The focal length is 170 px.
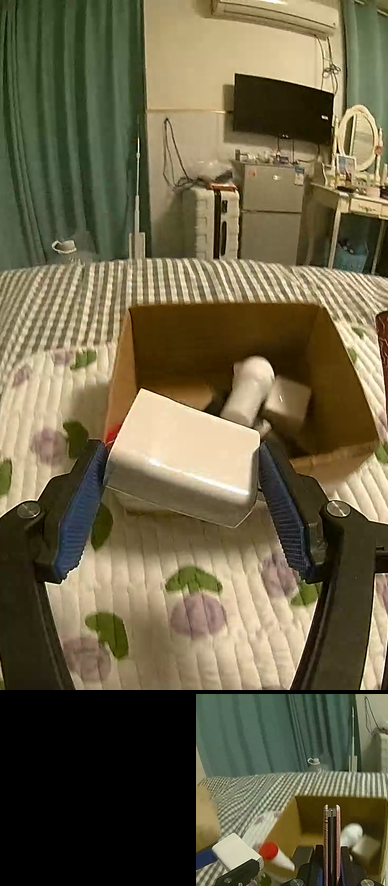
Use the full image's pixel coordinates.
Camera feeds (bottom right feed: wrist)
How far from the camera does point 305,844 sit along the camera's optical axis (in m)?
0.40

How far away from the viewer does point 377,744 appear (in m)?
1.77

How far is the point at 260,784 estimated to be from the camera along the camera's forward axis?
74.0 cm

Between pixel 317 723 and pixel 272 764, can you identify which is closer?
pixel 272 764

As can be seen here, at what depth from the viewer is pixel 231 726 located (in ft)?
4.31

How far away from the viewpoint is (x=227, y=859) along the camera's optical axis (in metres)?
0.17

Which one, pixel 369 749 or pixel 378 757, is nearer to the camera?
pixel 378 757

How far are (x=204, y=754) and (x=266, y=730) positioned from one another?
0.88 metres

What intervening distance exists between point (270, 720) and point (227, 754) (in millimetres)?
775

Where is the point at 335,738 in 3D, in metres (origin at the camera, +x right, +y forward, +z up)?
(0.569, 2.209, 0.712)

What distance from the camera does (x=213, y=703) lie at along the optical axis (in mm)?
1093

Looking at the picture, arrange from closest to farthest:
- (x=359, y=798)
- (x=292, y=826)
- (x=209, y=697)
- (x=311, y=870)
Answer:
(x=311, y=870) → (x=359, y=798) → (x=292, y=826) → (x=209, y=697)

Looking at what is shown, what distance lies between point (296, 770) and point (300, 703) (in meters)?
0.96

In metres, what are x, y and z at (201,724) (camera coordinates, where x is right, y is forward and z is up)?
(-0.665, 1.013, 0.462)

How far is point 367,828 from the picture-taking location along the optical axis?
0.36 m

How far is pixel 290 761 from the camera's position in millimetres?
2272

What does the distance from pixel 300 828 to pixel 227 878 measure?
12.47 inches
